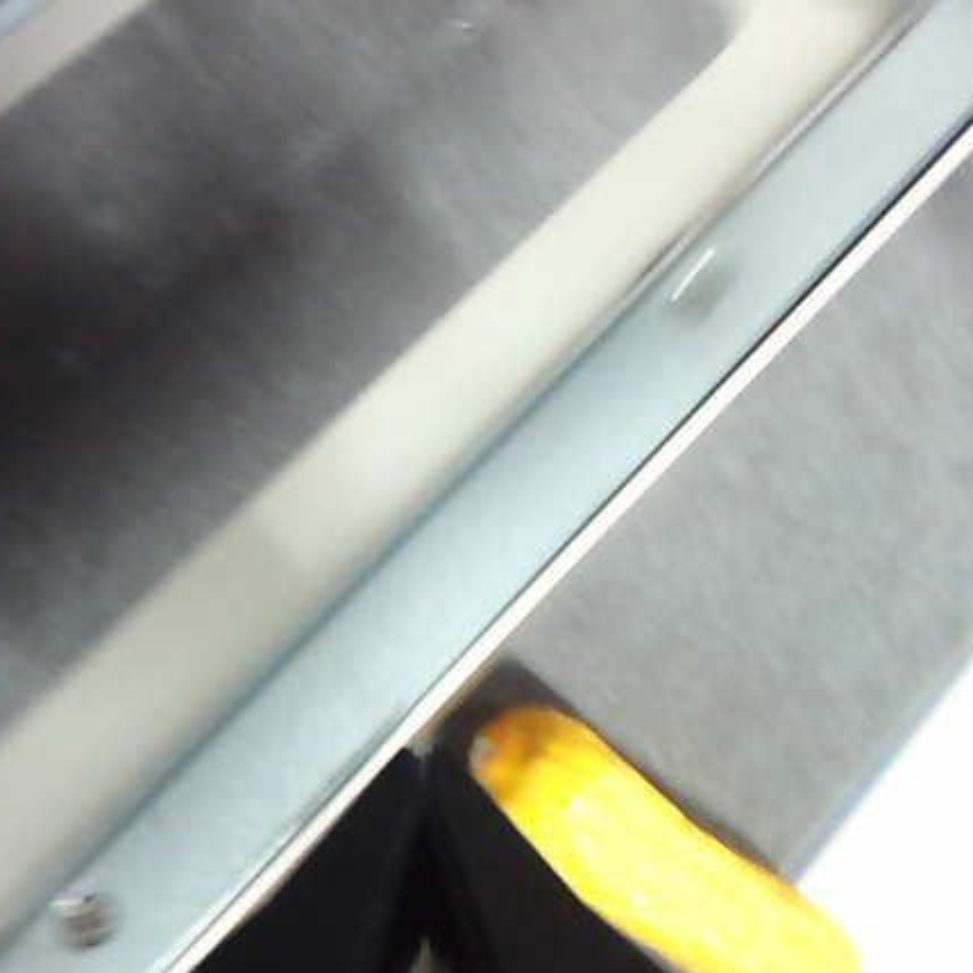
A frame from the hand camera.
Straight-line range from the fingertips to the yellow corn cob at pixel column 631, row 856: 14.2 centimetres.
